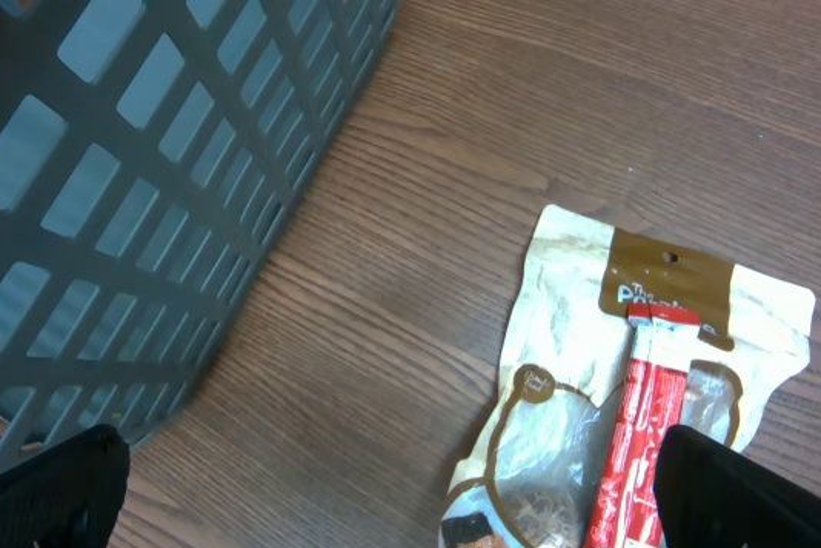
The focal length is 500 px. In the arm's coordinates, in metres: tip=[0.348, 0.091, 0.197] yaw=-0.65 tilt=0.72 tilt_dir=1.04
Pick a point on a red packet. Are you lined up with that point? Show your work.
Red packet: at (624, 525)
Where the gripper would land, going straight down: (413, 424)
Offset right in the picture ≈ 0.100 m
Offset up in the picture ≈ -0.043 m
Picture right, in the arm's axes = (cos(yaw), sin(yaw)) = (cos(-0.65), sin(-0.65)) = (0.796, -0.605)
Picture up, in the arm's axes = (-sin(yaw), cos(yaw)) = (0.605, 0.796)
Move = offset right × picture right + offset up × picture up = 0.100 × (0.796, -0.605) + (-0.043) × (0.605, 0.796) = (0.054, -0.095) m
Goal = tip + move = (0.348, 0.091) + (0.054, -0.095) = (0.402, -0.004) m
Distance to move = √(0.054² + (-0.095)²) = 0.109 m
Lined up (within 0.02 m)? 0.109 ≥ 0.02, so no
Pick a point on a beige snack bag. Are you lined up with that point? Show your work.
Beige snack bag: at (598, 268)
Where the gripper would land, going straight down: (413, 424)
Offset right in the picture ≈ 0.109 m
Offset up in the picture ≈ 0.091 m
Picture right, in the arm's axes = (cos(yaw), sin(yaw)) = (cos(-0.65), sin(-0.65)) = (0.796, -0.605)
Picture up, in the arm's axes = (-sin(yaw), cos(yaw)) = (0.605, 0.796)
Move = offset right × picture right + offset up × picture up = 0.109 × (0.796, -0.605) + 0.091 × (0.605, 0.796) = (0.142, 0.006) m
Goal = tip + move = (0.348, 0.091) + (0.142, 0.006) = (0.490, 0.097) m
Distance to move = √(0.142² + 0.006²) = 0.142 m
Lined up (within 0.02 m)? 0.142 ≥ 0.02, so no
